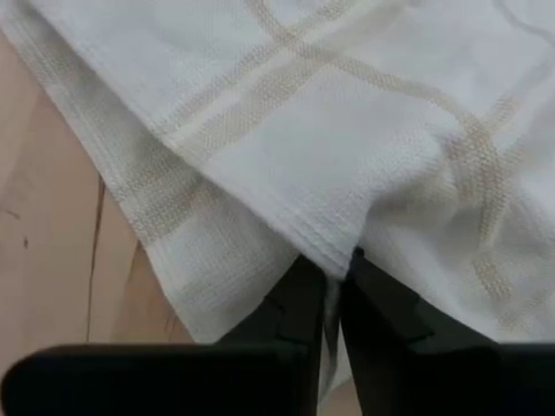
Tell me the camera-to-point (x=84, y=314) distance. Around 11.5 centimetres
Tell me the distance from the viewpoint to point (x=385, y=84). Around 11.7 centimetres
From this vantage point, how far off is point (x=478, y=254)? Around 11.4 centimetres
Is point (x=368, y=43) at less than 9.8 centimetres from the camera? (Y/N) N
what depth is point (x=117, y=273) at Around 11.7 centimetres
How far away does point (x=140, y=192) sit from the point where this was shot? Around 11.7 centimetres
